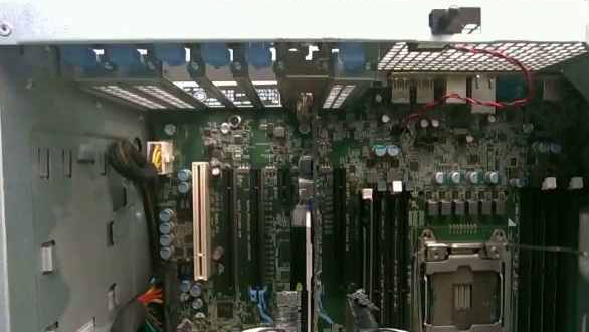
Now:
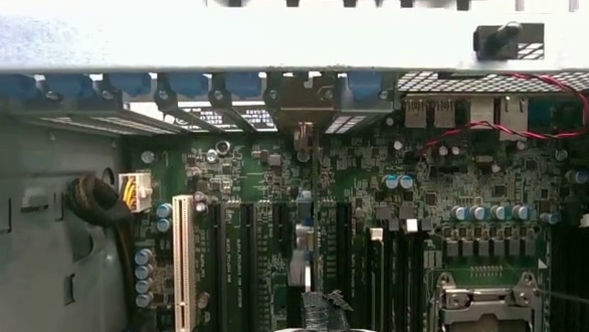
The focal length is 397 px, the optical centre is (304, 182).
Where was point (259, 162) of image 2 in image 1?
[266, 134]
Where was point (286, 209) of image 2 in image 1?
[290, 174]
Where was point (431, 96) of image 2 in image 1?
[413, 74]
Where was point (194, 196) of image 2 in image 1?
[210, 162]
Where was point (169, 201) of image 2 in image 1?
[188, 167]
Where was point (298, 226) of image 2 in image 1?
[299, 181]
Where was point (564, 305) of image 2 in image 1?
[530, 257]
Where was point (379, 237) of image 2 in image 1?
[369, 197]
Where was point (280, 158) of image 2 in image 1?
[284, 130]
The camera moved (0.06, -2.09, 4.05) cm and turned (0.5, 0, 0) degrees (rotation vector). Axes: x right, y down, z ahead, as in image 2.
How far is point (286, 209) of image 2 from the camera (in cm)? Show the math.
Same point in image 1: (290, 174)
Lens distortion: small
Without the rotation = (290, 174) rotated by (-0.5, 0, 0) degrees = (290, 177)
Parallax in y = 177 − 209 = -32 px
Pixels from centre = 177 − 182 = -5 px
Depth = (focal length × move down − pixels from centre × move ahead) / parallax = (397 × (-2.09) − (-5) × 4.05) / (-32) = (-829.73 − (-20.25)) / (-32) = -809.48 / (-32) = 25.3 cm
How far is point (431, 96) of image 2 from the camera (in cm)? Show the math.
Same point in image 1: (413, 74)
Lens distortion: small
Without the rotation = (413, 74) rotated by (-0.5, 0, 0) degrees = (413, 78)
Parallax in x = 413 − 431 = -18 px
Pixels from centre = 413 − 304 = 109 px
Depth = (focal length × move right − pixels from centre × move ahead) / parallax = (397 × 0.06 − 109 × 4.05) / (-18) = (23.82 − 441.45) / (-18) = -417.63 / (-18) = 23.2 cm
